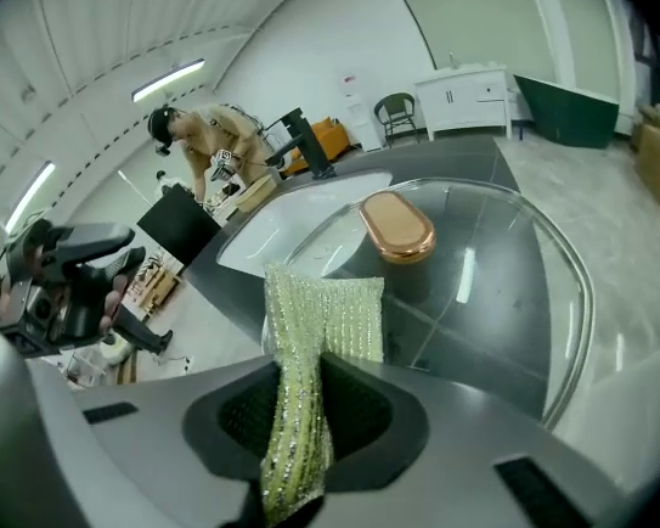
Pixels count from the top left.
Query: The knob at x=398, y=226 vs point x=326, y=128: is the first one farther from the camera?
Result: No
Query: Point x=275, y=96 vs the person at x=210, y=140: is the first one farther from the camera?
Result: Yes
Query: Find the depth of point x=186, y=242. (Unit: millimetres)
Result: About 955 mm
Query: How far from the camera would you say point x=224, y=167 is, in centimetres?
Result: About 92 cm
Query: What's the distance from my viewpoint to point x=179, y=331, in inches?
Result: About 70 in
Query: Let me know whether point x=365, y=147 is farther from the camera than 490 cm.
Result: No
